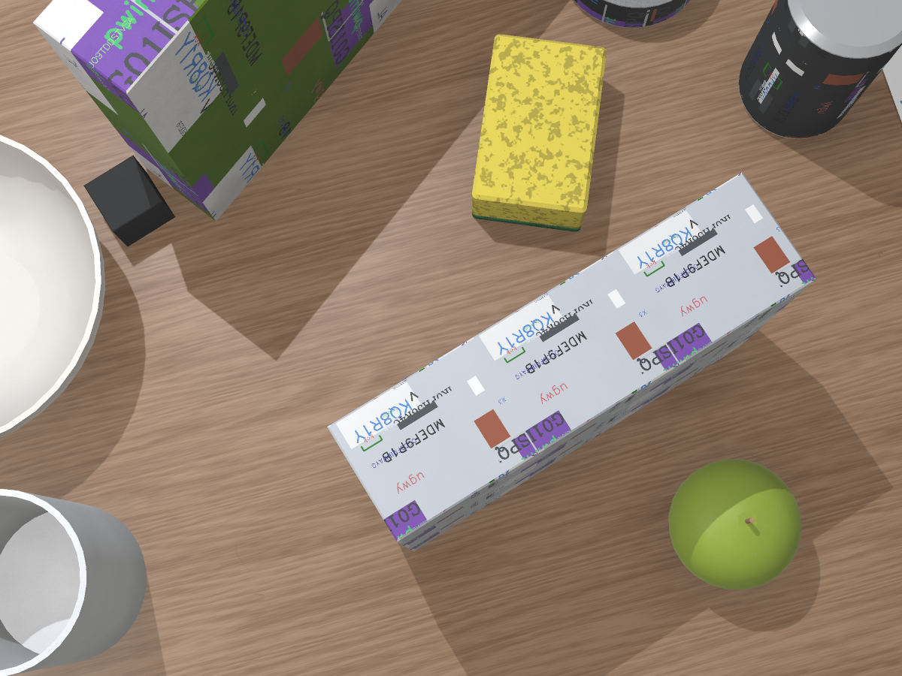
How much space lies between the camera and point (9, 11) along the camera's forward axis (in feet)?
2.460

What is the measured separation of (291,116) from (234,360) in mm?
143

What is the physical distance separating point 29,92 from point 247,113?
16.5cm

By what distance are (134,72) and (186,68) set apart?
1.39 inches

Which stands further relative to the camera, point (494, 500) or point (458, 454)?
point (494, 500)

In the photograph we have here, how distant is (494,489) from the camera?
591mm

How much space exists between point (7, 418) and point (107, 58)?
23.2 cm

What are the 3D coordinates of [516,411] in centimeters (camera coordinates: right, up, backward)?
(2.8, -3.2, -53.6)

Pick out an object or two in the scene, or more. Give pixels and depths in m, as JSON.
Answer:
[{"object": "sponge", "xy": [538, 133], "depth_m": 0.688}]

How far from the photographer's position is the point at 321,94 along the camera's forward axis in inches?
28.89

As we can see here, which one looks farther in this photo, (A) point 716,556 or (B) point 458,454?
(A) point 716,556

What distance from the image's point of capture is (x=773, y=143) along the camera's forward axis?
28.63 inches

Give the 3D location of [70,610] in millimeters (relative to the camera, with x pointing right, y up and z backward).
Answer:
(-205, -147, -678)

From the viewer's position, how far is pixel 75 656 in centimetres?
62.5

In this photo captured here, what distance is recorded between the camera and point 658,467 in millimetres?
693

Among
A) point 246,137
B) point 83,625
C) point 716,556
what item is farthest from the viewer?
point 246,137

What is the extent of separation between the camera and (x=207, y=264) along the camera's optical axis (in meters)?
0.718

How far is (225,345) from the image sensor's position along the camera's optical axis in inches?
27.91
